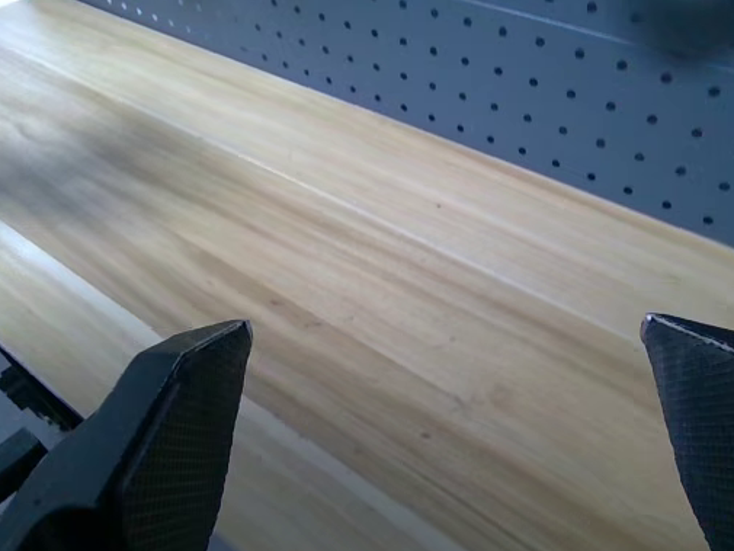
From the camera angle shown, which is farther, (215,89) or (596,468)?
(215,89)

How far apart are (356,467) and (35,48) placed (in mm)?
537

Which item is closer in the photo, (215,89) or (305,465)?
(305,465)

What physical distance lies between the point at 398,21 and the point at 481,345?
231 mm

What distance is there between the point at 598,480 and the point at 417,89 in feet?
0.948

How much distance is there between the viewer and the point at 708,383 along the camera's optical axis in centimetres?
7.9

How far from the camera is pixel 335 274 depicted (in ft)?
1.069

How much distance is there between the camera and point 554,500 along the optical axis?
0.227 metres

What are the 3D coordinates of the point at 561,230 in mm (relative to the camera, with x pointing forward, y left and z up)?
(341, -118, 27)

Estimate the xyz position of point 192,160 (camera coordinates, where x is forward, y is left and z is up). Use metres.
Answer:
(0.413, 0.125, 0.082)

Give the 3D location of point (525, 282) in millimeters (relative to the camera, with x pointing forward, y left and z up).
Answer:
(313, -88, -4)

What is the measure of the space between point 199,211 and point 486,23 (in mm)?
214

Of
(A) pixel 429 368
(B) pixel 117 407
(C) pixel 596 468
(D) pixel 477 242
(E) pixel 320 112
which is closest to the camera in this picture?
(B) pixel 117 407

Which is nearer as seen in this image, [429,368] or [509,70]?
[429,368]

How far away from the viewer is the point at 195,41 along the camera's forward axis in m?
0.544

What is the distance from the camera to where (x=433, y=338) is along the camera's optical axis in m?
0.290

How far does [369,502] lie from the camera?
0.763ft

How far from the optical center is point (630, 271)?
315mm

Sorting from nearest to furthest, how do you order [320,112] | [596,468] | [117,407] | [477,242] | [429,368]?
[117,407] < [596,468] < [429,368] < [477,242] < [320,112]

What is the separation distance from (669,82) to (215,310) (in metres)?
0.278

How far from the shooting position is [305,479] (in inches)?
9.50

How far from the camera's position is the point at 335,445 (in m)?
0.251

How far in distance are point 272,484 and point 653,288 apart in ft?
0.736
